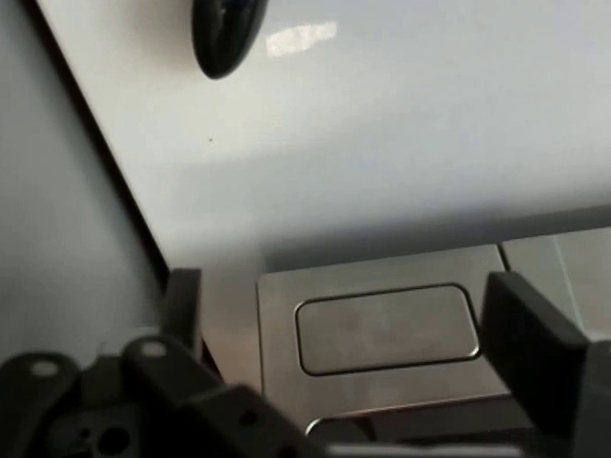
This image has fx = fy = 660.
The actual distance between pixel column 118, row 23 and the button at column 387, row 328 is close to 14.7 cm.
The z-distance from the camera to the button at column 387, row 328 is 25.5 cm.
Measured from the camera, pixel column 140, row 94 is 22.5 cm away.
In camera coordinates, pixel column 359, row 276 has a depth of 27.1 cm.
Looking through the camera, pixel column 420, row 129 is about 25.2 cm away.
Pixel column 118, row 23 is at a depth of 20.2 cm.
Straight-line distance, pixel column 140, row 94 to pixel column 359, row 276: 11.3 cm.
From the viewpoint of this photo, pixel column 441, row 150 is 26.3 cm away.
